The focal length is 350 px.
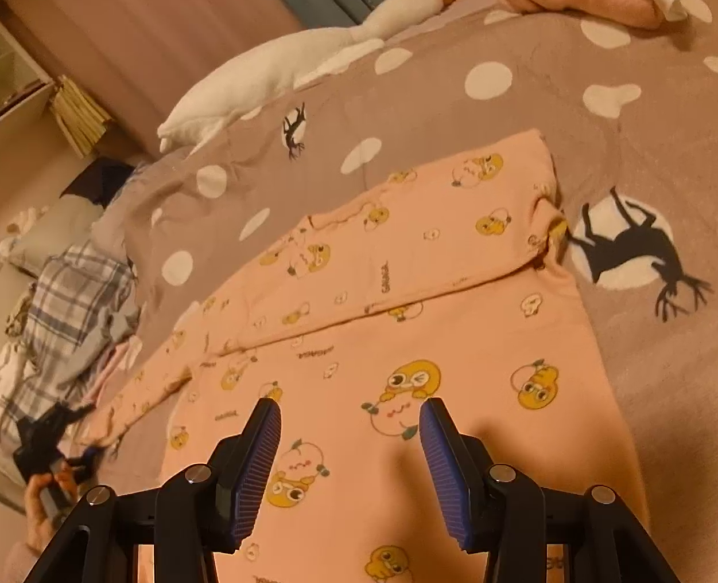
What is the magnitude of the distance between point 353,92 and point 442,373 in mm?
466

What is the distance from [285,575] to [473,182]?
29.7 centimetres

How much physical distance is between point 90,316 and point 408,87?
3.058 feet

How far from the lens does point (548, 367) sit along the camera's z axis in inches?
5.43

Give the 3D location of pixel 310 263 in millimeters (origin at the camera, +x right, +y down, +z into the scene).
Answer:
(-46, -26, 333)

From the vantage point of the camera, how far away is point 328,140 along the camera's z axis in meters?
0.50

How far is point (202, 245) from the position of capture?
591 mm

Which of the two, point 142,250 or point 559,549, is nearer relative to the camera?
point 559,549

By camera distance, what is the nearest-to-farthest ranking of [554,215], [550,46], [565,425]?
1. [565,425]
2. [554,215]
3. [550,46]

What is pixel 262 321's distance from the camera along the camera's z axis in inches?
12.78

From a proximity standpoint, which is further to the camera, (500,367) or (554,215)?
(554,215)

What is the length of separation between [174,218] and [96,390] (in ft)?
1.21

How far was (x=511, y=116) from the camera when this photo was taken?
1.003 ft

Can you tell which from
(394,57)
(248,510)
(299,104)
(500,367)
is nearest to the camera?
(248,510)

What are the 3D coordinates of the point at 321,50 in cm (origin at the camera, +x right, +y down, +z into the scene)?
(-7.8, -53.0, 64.1)

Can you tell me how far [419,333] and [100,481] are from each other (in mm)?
475

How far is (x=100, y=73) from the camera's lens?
1057 millimetres

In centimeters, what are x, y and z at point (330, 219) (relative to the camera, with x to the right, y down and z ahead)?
(-3.1, -7.8, 37.4)

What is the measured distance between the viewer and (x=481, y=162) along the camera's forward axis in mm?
268

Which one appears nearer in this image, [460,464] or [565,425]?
[460,464]

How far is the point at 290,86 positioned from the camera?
0.64m

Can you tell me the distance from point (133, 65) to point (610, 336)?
175.3cm

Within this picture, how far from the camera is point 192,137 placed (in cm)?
68.5
